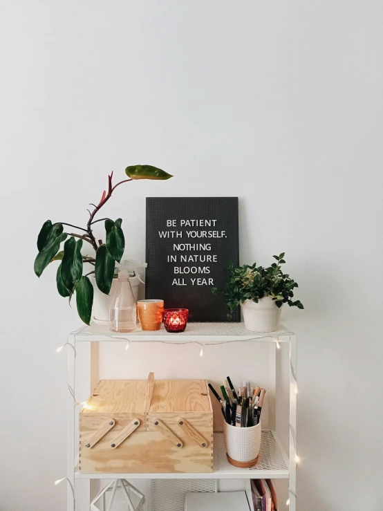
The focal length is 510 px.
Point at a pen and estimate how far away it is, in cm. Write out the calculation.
Position in the image: (218, 398)
Edge pixels: (210, 383), (225, 419)
Apparent size = sqrt((225 - 210)^2 + (419 - 383)^2) = 39 px
Real size: about 12.3 cm
Depth = focal length * real size / apparent size = 510 * 12.3 / 39 = 160.8 cm
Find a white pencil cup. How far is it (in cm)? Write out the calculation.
Position in the image: (243, 444)
Edge pixels: (239, 427), (246, 467)
Apparent size = sqrt((246 - 239)^2 + (467 - 427)^2) = 41 px
Real size: about 12.0 cm
Depth = focal length * real size / apparent size = 510 * 12.0 / 41 = 149.3 cm
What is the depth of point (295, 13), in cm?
175.5
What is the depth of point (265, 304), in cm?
148.9
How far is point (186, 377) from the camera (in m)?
1.734
